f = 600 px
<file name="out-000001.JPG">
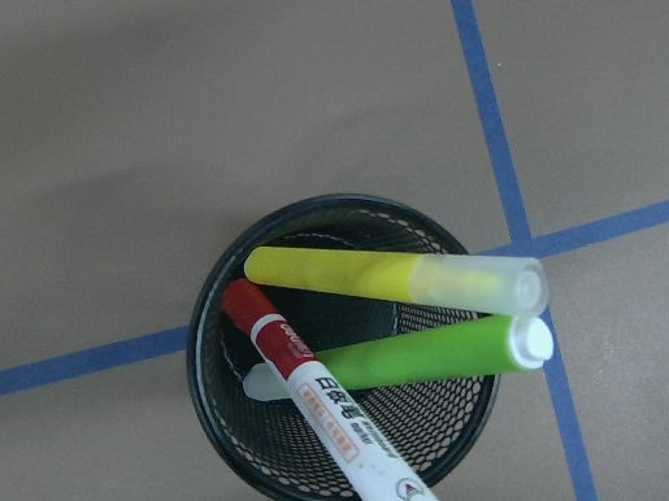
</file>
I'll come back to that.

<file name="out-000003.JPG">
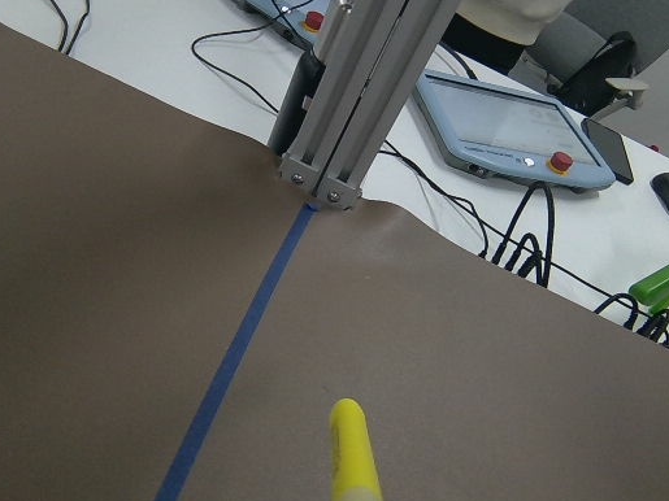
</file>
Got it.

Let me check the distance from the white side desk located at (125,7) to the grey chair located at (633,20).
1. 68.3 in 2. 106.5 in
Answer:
1. 68.3 in
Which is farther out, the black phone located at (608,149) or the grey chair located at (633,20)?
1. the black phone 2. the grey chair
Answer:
2. the grey chair
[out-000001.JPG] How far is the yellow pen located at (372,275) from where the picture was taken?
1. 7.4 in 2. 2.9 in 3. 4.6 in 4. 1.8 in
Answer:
1. 7.4 in
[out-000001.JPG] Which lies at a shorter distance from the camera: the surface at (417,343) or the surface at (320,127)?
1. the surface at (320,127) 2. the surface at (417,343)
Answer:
2. the surface at (417,343)
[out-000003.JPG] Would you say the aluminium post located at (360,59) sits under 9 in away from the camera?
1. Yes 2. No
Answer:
2. No
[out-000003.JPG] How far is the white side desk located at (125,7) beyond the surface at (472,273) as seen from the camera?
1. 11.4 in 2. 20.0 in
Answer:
1. 11.4 in
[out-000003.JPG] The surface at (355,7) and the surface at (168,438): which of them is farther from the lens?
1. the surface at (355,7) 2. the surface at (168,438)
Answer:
1. the surface at (355,7)
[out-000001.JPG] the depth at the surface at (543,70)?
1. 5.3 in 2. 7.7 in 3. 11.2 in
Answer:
3. 11.2 in
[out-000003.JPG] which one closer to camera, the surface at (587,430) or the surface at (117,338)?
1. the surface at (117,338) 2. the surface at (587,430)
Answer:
1. the surface at (117,338)
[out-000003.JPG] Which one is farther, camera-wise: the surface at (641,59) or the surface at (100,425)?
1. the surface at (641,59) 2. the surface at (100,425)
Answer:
1. the surface at (641,59)
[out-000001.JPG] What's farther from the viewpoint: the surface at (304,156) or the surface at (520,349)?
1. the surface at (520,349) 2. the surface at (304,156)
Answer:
2. the surface at (304,156)
